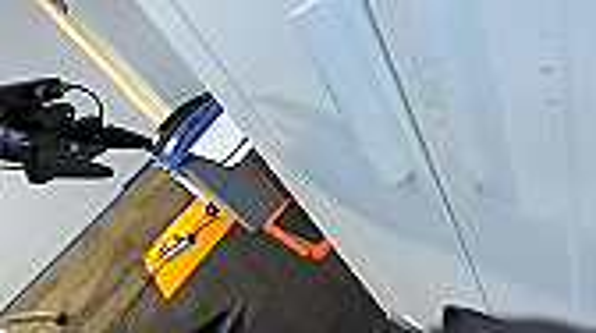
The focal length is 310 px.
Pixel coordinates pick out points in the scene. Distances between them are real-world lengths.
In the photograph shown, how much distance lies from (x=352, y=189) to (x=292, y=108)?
162 millimetres

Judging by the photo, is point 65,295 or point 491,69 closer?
point 491,69

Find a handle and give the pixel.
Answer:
(356,97)

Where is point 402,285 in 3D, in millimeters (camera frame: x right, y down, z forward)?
(257, 264, 706)

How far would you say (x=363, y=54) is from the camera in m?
0.260

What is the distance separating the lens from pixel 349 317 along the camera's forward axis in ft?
3.945

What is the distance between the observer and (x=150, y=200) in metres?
2.774

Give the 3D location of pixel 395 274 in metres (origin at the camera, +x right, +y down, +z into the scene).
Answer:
(0.231, 0.230, 0.675)

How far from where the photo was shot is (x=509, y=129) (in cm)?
22.6

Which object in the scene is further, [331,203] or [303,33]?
[331,203]

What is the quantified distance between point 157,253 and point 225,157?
1.337m

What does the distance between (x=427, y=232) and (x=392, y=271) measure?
0.289m

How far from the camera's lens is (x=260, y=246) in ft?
5.657

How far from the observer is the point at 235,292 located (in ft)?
5.175

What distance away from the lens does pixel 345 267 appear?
53.14 inches

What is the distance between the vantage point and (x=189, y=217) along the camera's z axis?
88.87 inches

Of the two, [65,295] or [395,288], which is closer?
[395,288]

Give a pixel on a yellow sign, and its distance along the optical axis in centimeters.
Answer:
[186,242], 202.3 centimeters

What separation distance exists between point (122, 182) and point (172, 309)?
2.916 feet
